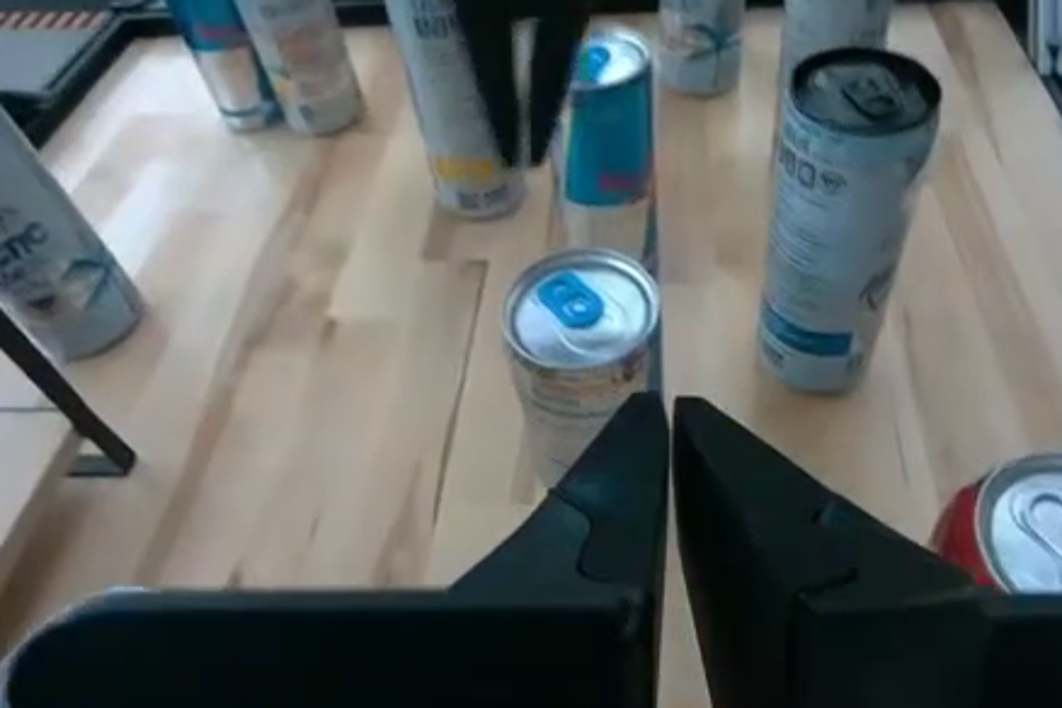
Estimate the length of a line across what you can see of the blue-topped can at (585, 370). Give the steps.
True span ≈ 4.5 cm
Edge pixels: (510, 370), (648, 370)
Span in pixels = 648 - 510 = 138 px
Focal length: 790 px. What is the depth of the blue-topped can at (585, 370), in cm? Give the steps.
Depth = focal length * true span / span in pixels = 790 * 4.5 / 138 = 25.8 cm
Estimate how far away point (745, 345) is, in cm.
40.5
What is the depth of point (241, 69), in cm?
53.6
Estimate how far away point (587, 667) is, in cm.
3.5
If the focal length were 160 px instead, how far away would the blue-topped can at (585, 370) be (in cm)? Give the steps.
Depth = focal length * true span / span in pixels = 160 * 4.5 / 138 = 5.2 cm
